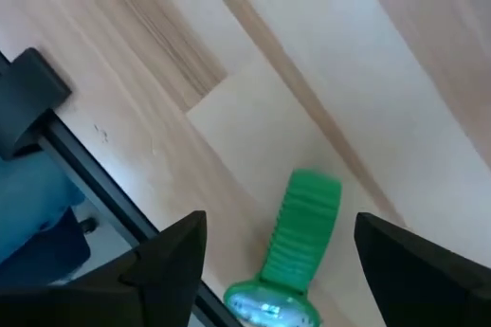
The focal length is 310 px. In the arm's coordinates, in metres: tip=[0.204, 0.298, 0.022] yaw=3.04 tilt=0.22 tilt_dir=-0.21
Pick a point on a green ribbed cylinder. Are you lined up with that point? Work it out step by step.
Green ribbed cylinder: pixel (299, 236)
Going straight down, the gripper lands at: (285, 217)
Offset right in the image ~ 0.006 m
Offset up in the image ~ -0.006 m
Image right, in the arm's axes = (cos(yaw), sin(yaw)) = (cos(3.04), sin(3.04)) = (-0.995, 0.101)
Image up, in the arm's axes = (-sin(yaw), cos(yaw)) = (-0.101, -0.995)
Move = offset right * image right + offset up * image up = 0.006 * (-0.995, 0.101) + (-0.006) * (-0.101, -0.995) = (-0.005, 0.007) m
Goal = tip + move = (0.204, 0.298) + (-0.005, 0.007) = (0.199, 0.305) m
Distance to move = sqrt((-0.005)**2 + 0.007**2) = 0.009 m
Lined up (within 0.02 m)? 0.009 < 0.02, so yes
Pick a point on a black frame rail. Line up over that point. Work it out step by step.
Black frame rail: pixel (62, 142)
Going straight down, the gripper lands at: (285, 217)
Offset right in the image ~ -0.116 m
Offset up in the image ~ 0.016 m
Image right, in the arm's axes = (cos(yaw), sin(yaw)) = (cos(3.04), sin(3.04)) = (-0.995, 0.101)
Image up, in the arm's axes = (-sin(yaw), cos(yaw)) = (-0.101, -0.995)
Move = offset right * image right + offset up * image up = -0.116 * (-0.995, 0.101) + 0.016 * (-0.101, -0.995) = (0.114, -0.028) m
Goal = tip + move = (0.204, 0.298) + (0.114, -0.028) = (0.318, 0.270) m
Distance to move = sqrt(0.114**2 + (-0.028)**2) = 0.117 m
Lined up to begin with (within 0.02 m)? 0.117 >= 0.02, so no
